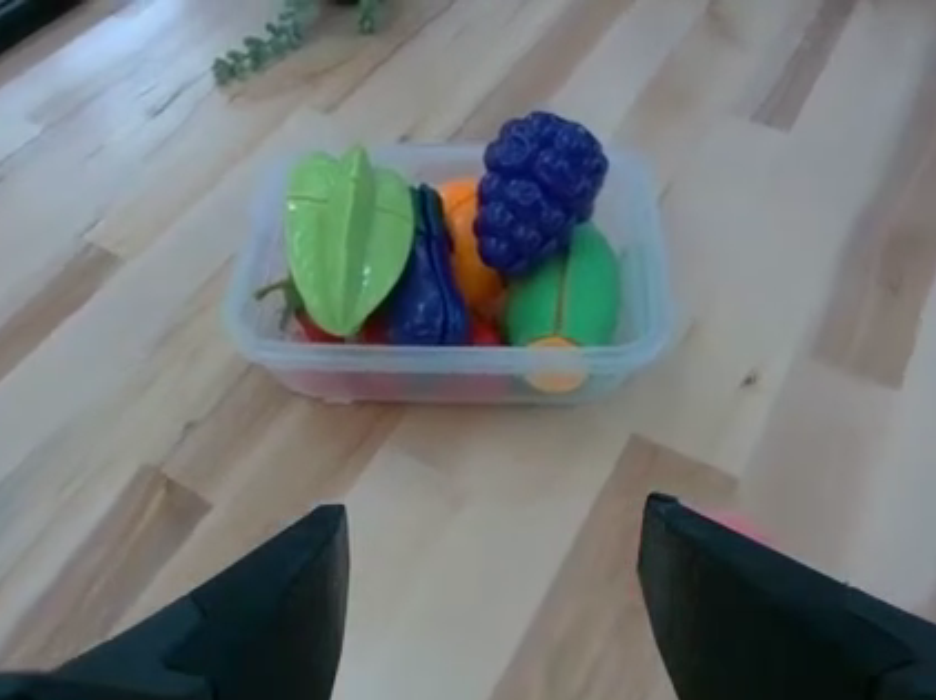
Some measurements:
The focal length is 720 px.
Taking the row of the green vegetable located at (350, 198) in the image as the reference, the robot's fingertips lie below it.
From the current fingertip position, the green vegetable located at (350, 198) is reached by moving 3.7 cm to the left, 3.7 cm up and 17.6 cm forward.
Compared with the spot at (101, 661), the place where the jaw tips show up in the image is higher.
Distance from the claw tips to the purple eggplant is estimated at 16.8 cm.
